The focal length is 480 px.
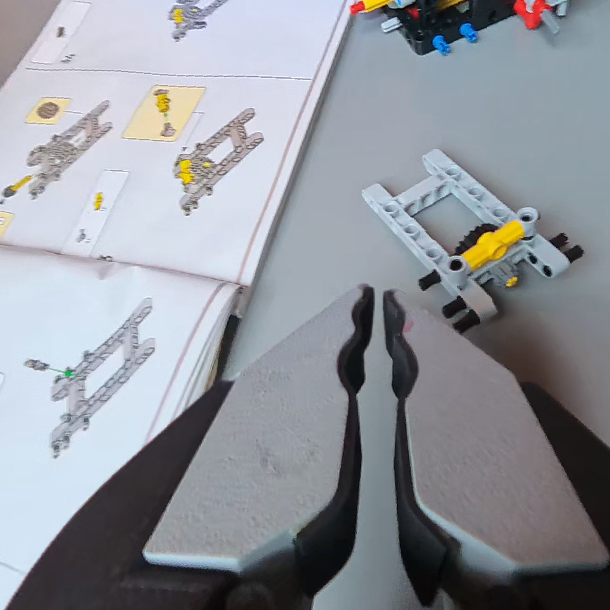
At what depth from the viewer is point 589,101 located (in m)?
0.216

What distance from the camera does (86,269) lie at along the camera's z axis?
225mm

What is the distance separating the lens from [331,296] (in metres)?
0.203

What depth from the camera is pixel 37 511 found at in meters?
0.184

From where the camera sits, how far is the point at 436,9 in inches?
10.34

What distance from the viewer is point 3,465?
0.197m

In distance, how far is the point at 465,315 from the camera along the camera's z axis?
18.2cm
